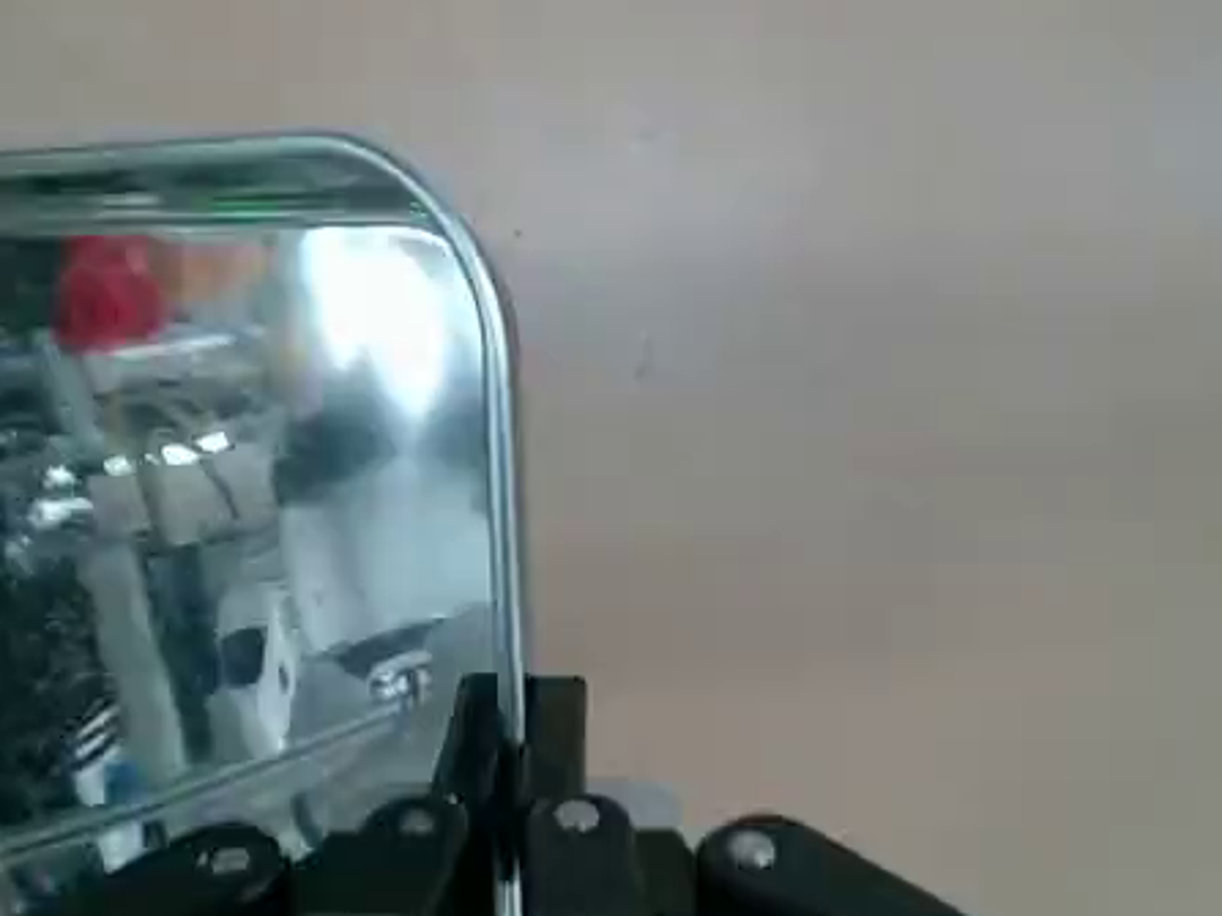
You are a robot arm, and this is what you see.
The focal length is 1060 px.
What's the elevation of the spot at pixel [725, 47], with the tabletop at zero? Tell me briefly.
Its height is 0 millimeters.

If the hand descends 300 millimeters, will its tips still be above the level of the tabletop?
yes

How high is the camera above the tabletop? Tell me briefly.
It's 557 millimeters up.

